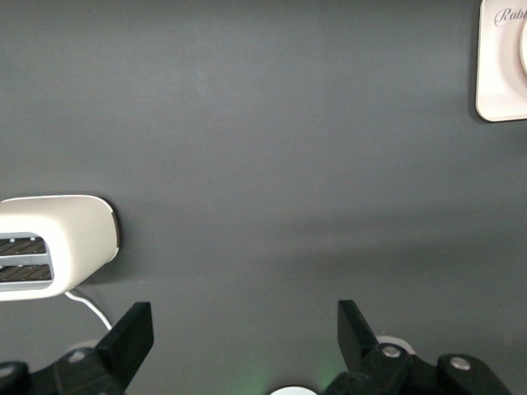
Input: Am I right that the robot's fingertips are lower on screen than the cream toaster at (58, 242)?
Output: Yes
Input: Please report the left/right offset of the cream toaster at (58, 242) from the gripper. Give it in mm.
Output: 287 mm left
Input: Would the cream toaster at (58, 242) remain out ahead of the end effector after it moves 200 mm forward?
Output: Yes
